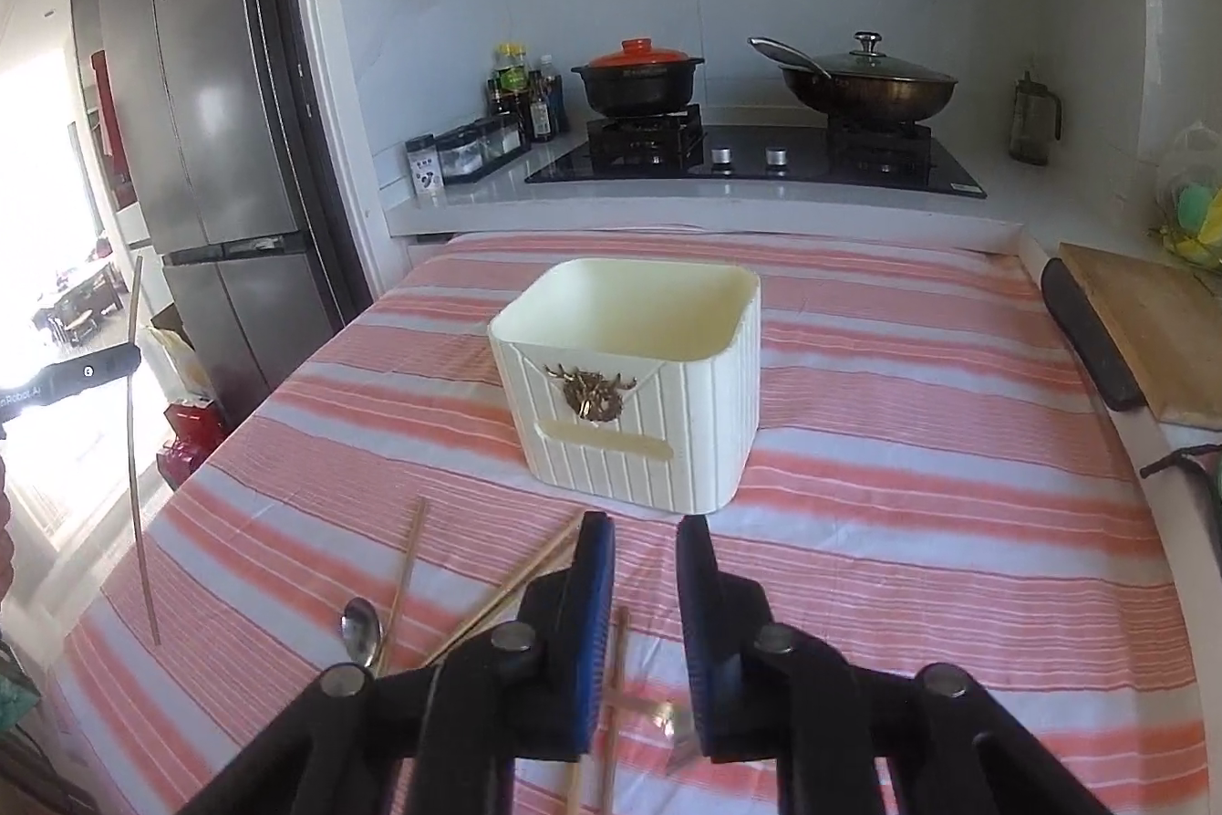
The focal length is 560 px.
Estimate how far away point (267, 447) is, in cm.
47.3
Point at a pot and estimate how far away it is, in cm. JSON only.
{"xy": [639, 82], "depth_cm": 89.6}
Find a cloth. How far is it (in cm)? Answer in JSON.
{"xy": [926, 479], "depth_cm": 36.6}
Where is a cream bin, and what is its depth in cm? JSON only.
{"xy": [644, 388], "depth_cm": 31.8}
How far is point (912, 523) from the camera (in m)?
0.338
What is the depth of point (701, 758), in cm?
23.6
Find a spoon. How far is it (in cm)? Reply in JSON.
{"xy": [361, 630], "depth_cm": 29.2}
